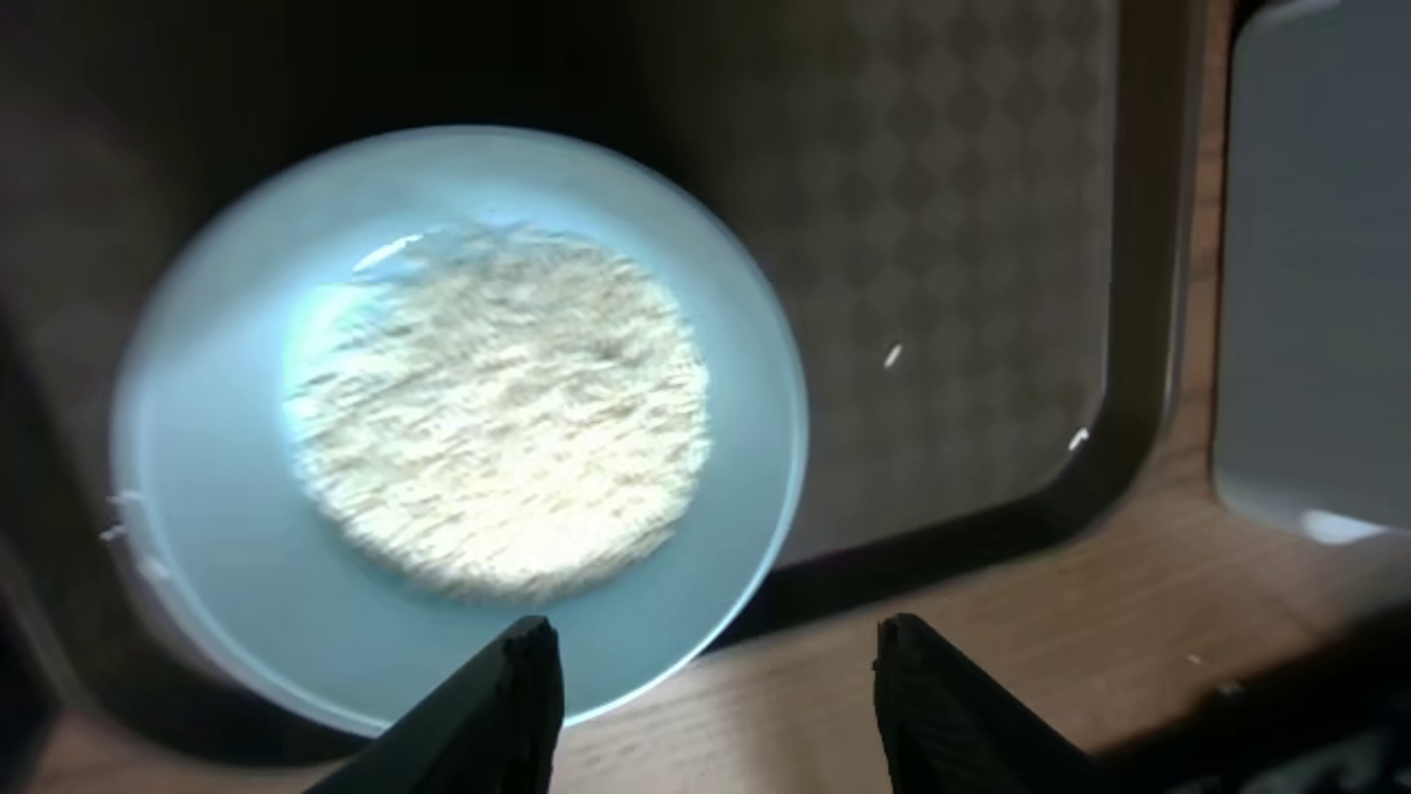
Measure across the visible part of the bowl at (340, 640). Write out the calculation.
Actual size ~ 12.1 cm
Opposite edges: (112, 451), (805, 405)
Size in pixels = sqrt((805 - 112)**2 + (451 - 405)**2) = 695 px
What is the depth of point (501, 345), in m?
0.162
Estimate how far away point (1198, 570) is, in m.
0.266
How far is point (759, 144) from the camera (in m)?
0.177
